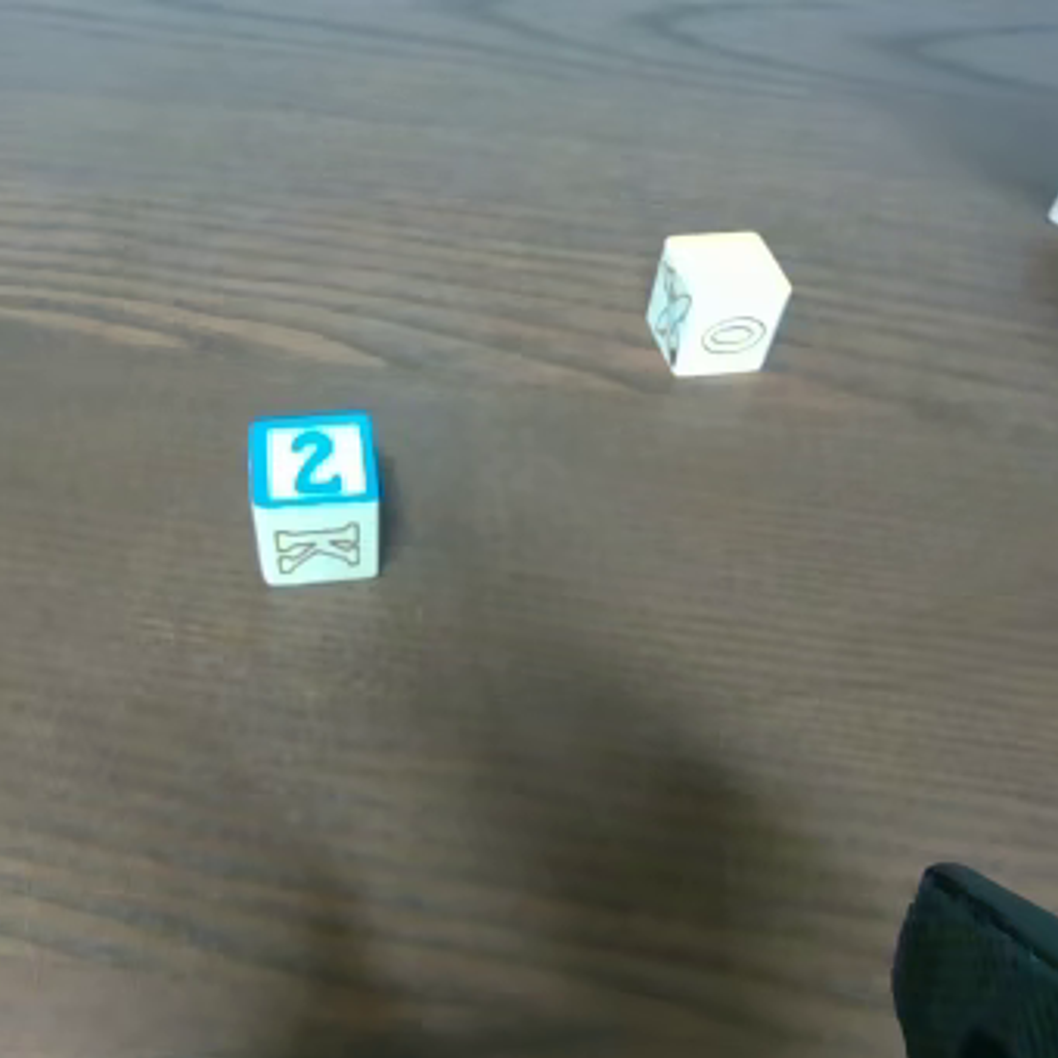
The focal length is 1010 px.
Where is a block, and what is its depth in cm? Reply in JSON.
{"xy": [721, 290], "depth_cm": 29.0}
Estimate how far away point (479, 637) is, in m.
0.249
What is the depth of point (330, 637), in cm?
24.8
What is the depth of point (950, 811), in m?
0.225
